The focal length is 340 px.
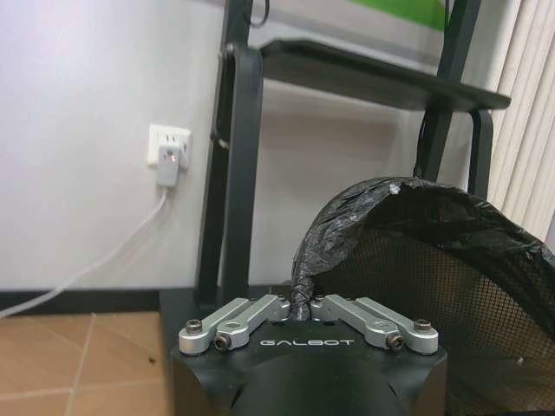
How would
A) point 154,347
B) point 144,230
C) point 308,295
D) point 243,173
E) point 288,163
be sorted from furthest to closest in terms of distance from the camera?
1. point 288,163
2. point 144,230
3. point 154,347
4. point 243,173
5. point 308,295

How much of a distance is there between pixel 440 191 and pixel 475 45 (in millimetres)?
810

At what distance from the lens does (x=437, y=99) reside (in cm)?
65.1

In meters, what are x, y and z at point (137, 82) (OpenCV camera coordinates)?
(-0.283, -0.261, 0.680)

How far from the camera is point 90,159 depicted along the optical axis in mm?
689

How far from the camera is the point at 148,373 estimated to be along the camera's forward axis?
61.8cm

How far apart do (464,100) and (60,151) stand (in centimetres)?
78.6

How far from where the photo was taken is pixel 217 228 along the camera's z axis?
668 mm

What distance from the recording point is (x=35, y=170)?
66.1 centimetres

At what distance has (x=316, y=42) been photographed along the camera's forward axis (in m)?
0.468

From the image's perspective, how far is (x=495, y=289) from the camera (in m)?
0.277

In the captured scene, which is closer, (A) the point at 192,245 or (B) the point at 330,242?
(B) the point at 330,242

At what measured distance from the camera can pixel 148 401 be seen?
55.9 cm

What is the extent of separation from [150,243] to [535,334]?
2.328 feet

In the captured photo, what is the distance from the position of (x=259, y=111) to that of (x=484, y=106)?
460mm

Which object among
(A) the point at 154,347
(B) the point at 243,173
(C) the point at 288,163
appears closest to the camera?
(B) the point at 243,173

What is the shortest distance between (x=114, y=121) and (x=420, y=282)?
0.644 metres

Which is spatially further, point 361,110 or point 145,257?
point 361,110

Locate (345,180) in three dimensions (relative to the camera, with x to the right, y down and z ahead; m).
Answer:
(0.176, -0.084, 0.898)

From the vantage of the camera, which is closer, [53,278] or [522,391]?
[522,391]

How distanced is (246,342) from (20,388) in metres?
0.612

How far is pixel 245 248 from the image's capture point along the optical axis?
20.32 inches

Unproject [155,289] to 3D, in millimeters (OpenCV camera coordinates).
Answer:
(-290, 180, 803)
